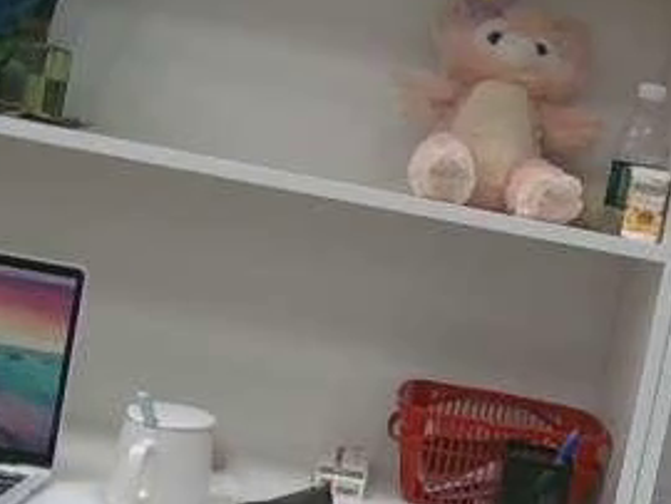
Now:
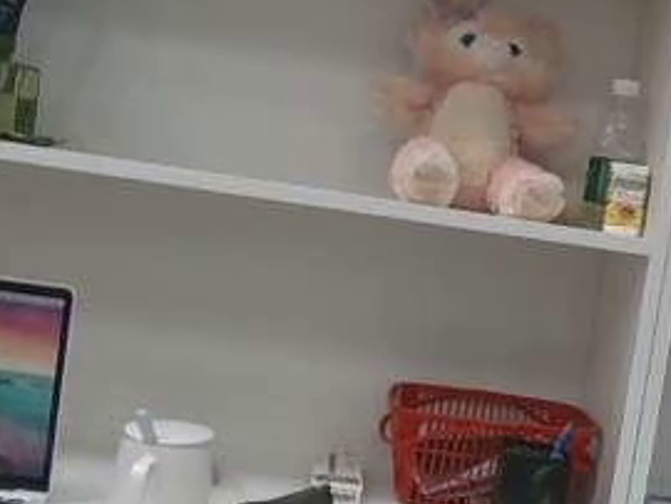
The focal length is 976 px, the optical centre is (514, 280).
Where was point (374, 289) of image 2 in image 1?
[391, 284]
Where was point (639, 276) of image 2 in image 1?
[654, 284]
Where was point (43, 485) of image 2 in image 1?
[47, 461]
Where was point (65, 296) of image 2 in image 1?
[78, 276]
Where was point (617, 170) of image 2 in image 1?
[637, 174]
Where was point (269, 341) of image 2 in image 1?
[285, 331]
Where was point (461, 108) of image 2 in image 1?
[484, 106]
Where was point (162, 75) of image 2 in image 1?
[192, 62]
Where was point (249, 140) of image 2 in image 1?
[275, 130]
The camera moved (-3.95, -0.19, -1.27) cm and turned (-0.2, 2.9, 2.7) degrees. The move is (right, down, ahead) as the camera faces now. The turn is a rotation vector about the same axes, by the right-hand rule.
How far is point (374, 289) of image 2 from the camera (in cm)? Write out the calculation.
Same point in image 1: (391, 284)
Lens distortion: small
Without the rotation = (391, 284) rotated by (0.2, -2.9, -2.7) degrees = (341, 288)
Parallax in x = 341 − 374 = -33 px
Pixels from centre = 341 − 514 = -173 px
Depth = (focal length × move right − pixels from centre × move ahead) / parallax = (976 × (-3.95) − (-173) × (-1.27)) / (-33) = (-3855.2 − 219.71) / (-33) = -4074.91 / (-33) = 123.5 cm
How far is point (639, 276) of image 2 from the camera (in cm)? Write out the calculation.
Same point in image 1: (654, 284)
Lens distortion: small
Without the rotation = (654, 284) rotated by (0.2, -2.9, -2.7) degrees = (604, 275)
Parallax in x = 604 − 639 = -35 px
Pixels from centre = 604 − 514 = 90 px
Depth = (focal length × move right − pixels from centre × move ahead) / parallax = (976 × (-3.95) − 90 × (-1.27)) / (-35) = (-3855.2 − (-114.3)) / (-35) = -3740.9 / (-35) = 106.9 cm
